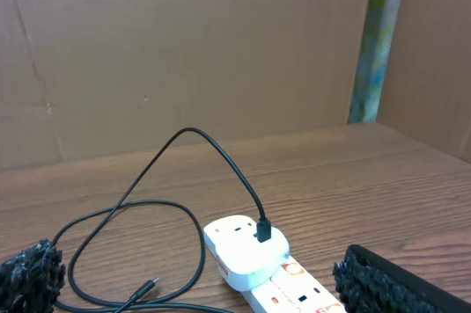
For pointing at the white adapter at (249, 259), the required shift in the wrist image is down.
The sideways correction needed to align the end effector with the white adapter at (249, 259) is 4 cm to the right.
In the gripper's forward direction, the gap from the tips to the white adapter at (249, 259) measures 12 cm.
